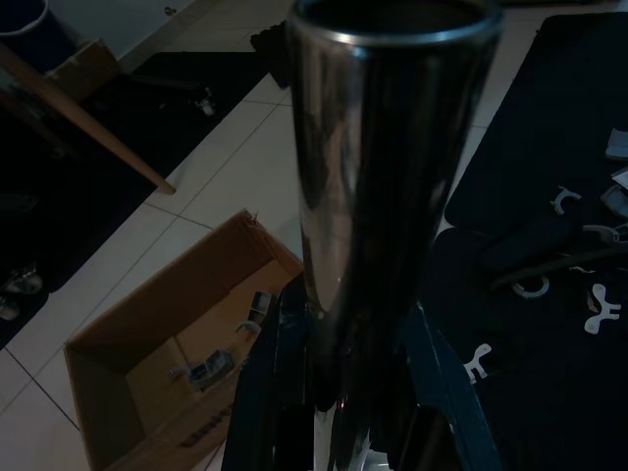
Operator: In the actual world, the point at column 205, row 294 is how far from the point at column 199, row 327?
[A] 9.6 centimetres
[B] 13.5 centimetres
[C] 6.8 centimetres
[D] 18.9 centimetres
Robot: [C] 6.8 centimetres
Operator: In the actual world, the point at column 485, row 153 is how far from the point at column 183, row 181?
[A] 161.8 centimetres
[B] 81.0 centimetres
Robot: [B] 81.0 centimetres
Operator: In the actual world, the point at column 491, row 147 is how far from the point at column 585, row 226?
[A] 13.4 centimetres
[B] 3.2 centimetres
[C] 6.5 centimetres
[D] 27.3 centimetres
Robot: [D] 27.3 centimetres
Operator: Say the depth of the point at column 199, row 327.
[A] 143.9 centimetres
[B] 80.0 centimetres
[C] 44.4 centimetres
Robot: [B] 80.0 centimetres
